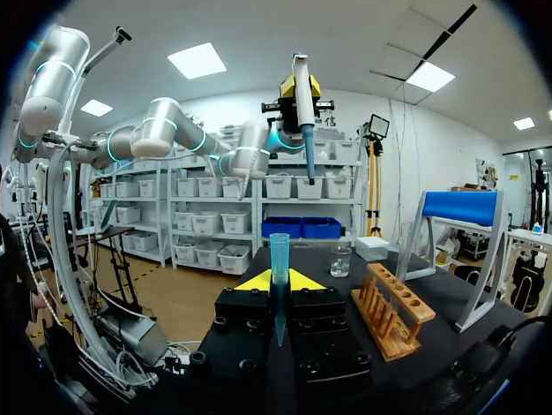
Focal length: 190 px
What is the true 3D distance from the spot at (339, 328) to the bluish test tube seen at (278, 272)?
0.050 meters

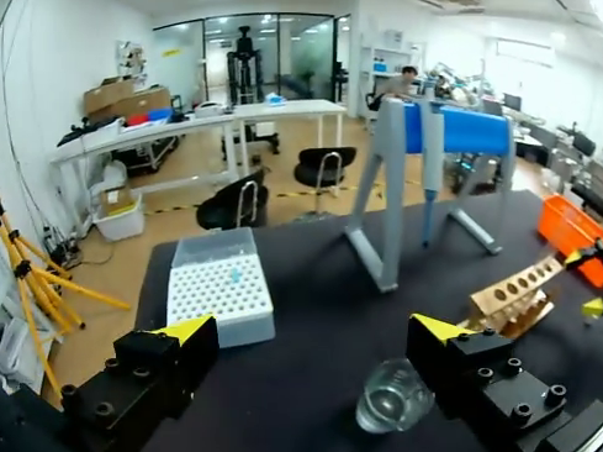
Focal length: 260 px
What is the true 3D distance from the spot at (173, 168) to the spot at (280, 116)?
1.815 meters

